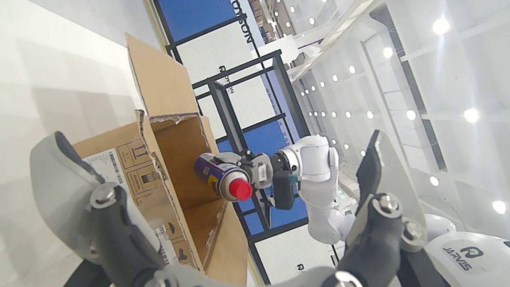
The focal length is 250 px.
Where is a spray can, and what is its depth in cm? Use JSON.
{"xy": [225, 178], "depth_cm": 45.8}
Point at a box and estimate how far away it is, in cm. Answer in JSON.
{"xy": [173, 134], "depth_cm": 59.4}
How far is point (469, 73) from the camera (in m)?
3.88
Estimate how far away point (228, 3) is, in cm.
333.8
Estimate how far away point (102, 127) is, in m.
0.50
